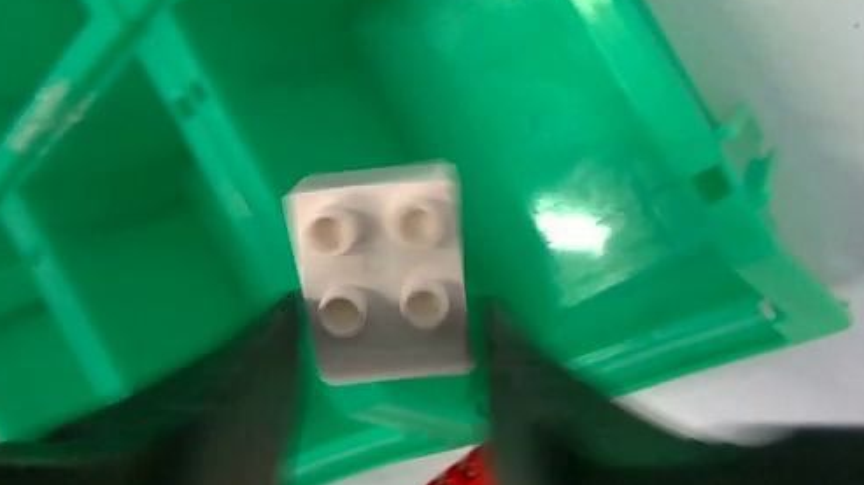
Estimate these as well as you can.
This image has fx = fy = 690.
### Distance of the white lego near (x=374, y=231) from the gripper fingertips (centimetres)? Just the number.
2.5

